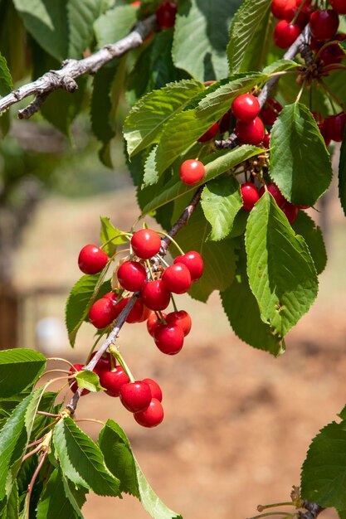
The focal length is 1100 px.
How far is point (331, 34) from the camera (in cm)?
85.1
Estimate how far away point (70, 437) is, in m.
0.716
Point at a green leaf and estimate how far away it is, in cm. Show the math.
Position in the image: (279, 267)
Endpoints: (264, 194), (290, 327)
Apparent size = sqrt((290 - 264)**2 + (327 - 194)**2) = 136 px
Real size ~ 9.4 cm
Distance from the camera = focal length * real size / apparent size = 1100 * 9.4 / 136 = 76.0 cm
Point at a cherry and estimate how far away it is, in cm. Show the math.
Position in the image: (132, 275)
Endpoints: (127, 261), (137, 291)
Apparent size = sqrt((137 - 127)**2 + (291 - 261)**2) = 32 px
Real size ~ 2.1 cm
Distance from the camera = focal length * real size / apparent size = 1100 * 2.1 / 32 = 72.2 cm
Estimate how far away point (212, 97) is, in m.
0.769
